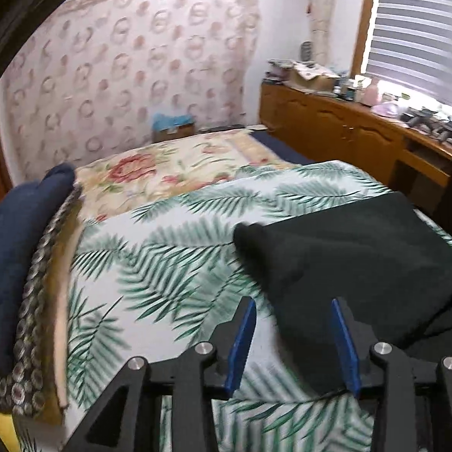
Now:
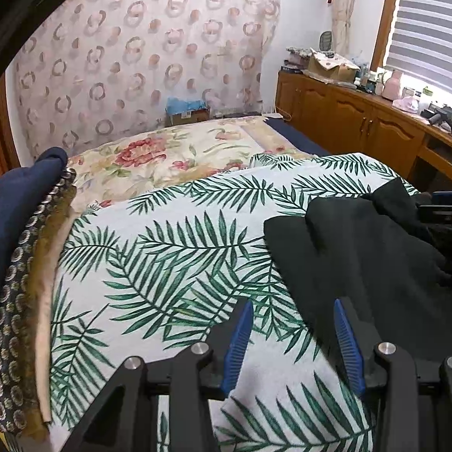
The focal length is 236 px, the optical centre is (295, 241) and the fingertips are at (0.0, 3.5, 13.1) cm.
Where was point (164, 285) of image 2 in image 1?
[170, 278]
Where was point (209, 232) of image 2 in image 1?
[206, 234]
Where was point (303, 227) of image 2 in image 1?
[290, 230]
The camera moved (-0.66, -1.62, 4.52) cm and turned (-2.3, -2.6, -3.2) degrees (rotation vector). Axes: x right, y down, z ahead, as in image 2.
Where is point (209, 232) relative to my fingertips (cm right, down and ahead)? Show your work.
Same point in image 1: (206, 234)
Lens distortion: small
Without the rotation = (206, 234) rotated by (2.3, 2.6, 3.2) degrees = (219, 220)
Parallax in y = 220 − 232 = -12 px
Pixels from centre = 220 − 241 = -21 px
Depth = (focal length × move down − pixels from centre × move ahead) / parallax = (236 × (-1.62) − (-21) × 4.52) / (-12) = (-382.32 − (-94.92)) / (-12) = -287.4 / (-12) = 23.9 cm
Right of the camera ≈ -9.1 cm
Down from the camera ≈ -0.9 cm
Offset = (right, down, depth) − fingertips = (-9.1, -0.9, 23.9) − (0.0, 3.5, 13.1) = (-9.1, -4.4, 10.8) cm
If I closed now, would that point be between the fingertips? no
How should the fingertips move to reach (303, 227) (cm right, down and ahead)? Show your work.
Same point in image 1: (290, 230)
Lens distortion: small
Without the rotation = (290, 230) rotated by (2.3, 2.6, 3.2) degrees = (302, 221)
Parallax in y = 221 − 227 = -6 px, too small to triangulate
Depth by eye ≈ 24.2 cm
Right of the camera = (x − centre x) × depth / focal length = (303 − 295) × 24.2 / 236 = 0.8 cm
Down from the camera = (y − centre y) × depth / focal length = (227 − 241) × 24.2 / 236 = -1.4 cm
Offset = (right, down, depth) − fingertips = (0.8, -1.4, 24.2) − (0.0, 3.5, 13.1) = (0.8, -4.9, 11.1) cm
If I closed now, would that point be between the fingertips? no
